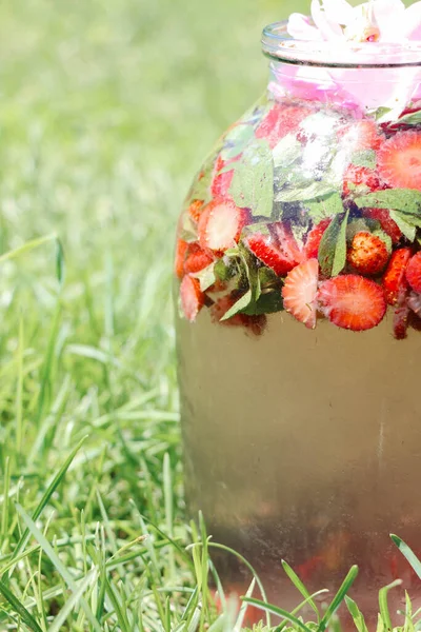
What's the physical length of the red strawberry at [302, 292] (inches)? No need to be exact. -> Looks like 1 inch.
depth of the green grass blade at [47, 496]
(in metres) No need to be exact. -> That's 0.60 metres.
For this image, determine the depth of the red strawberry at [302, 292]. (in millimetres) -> 576 millimetres.
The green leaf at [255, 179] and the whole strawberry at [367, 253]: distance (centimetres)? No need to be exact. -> Around 6 centimetres, point to point.
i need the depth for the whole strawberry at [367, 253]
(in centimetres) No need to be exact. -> Approximately 57 centimetres.
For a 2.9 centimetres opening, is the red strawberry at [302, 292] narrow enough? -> yes
